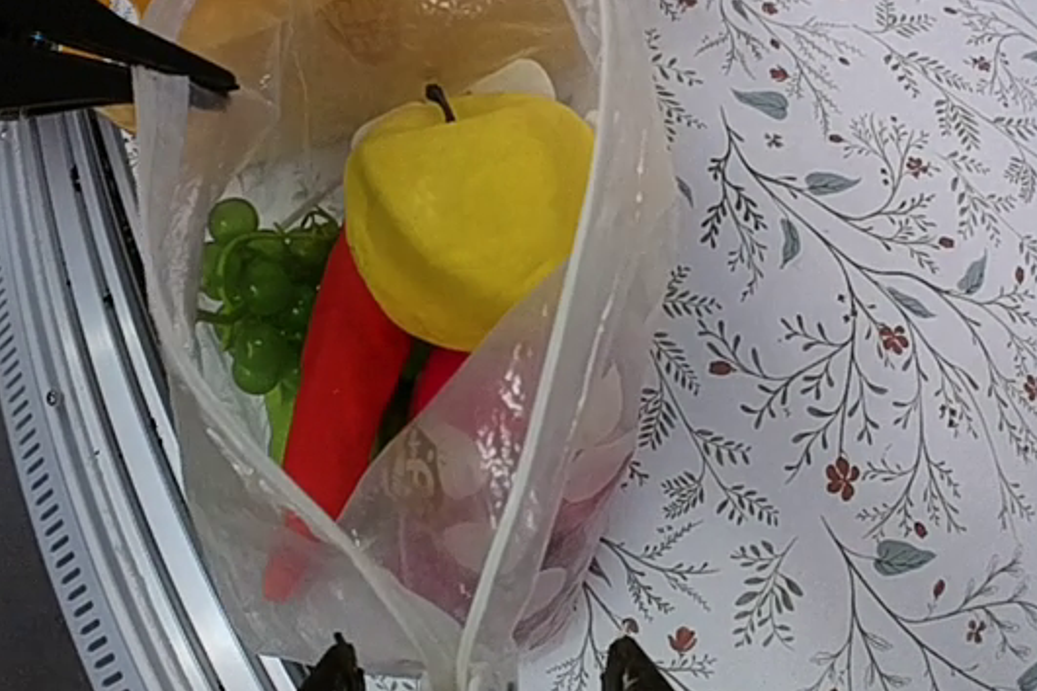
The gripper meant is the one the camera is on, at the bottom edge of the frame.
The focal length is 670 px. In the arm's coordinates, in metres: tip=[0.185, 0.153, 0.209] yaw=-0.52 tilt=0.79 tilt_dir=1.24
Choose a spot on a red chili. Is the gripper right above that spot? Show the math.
Red chili: pixel (342, 379)
Spot straight below the gripper: (562, 586)
Gap right in the picture ≈ -0.051 m
Gap up in the picture ≈ 0.067 m
Picture right, in the arm's axes = (cos(yaw), sin(yaw)) = (cos(-0.52), sin(-0.52)) = (0.868, -0.497)
Picture up, in the arm's axes = (-sin(yaw), cos(yaw)) = (0.497, 0.868)
Move = gap right · picture right + gap up · picture up = -0.051 · (0.868, -0.497) + 0.067 · (0.497, 0.868) = (-0.011, 0.084) m
New position = tip + move = (0.185, 0.153) + (-0.011, 0.084) = (0.174, 0.237) m
Length of the move = √((-0.011)² + 0.084²) = 0.085 m
Lined up (within 0.02 m)? 0.085 ≥ 0.02, so no
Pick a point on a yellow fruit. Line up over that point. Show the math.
Yellow fruit: pixel (469, 205)
Spot straight below the gripper: (562, 586)
Gap right in the picture ≈ -0.006 m
Gap up in the picture ≈ 0.098 m
Picture right, in the arm's axes = (cos(yaw), sin(yaw)) = (cos(-0.52), sin(-0.52)) = (0.868, -0.497)
Picture up, in the arm's axes = (-sin(yaw), cos(yaw)) = (0.497, 0.868)
Move = gap right · picture right + gap up · picture up = -0.006 · (0.868, -0.497) + 0.098 · (0.497, 0.868) = (0.043, 0.088) m
New position = tip + move = (0.185, 0.153) + (0.043, 0.088) = (0.228, 0.241) m
Length of the move = √(0.043² + 0.088²) = 0.098 m
Lined up to begin with (within 0.02 m)? 0.098 ≥ 0.02, so no
